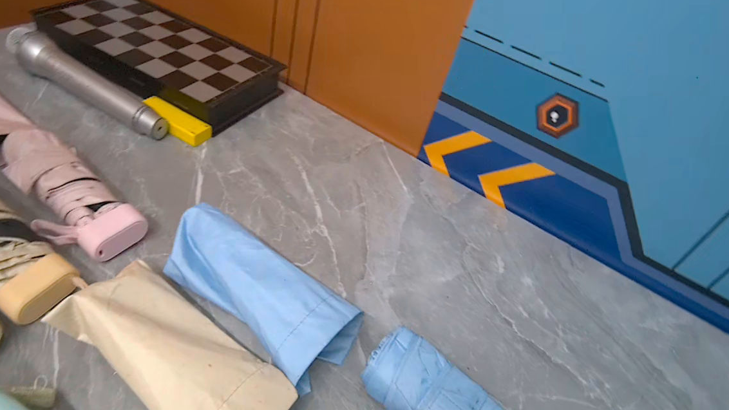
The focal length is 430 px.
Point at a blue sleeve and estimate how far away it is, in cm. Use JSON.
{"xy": [225, 264], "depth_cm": 35.1}
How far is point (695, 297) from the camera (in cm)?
49.7
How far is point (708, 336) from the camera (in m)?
0.458
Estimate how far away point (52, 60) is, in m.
0.522
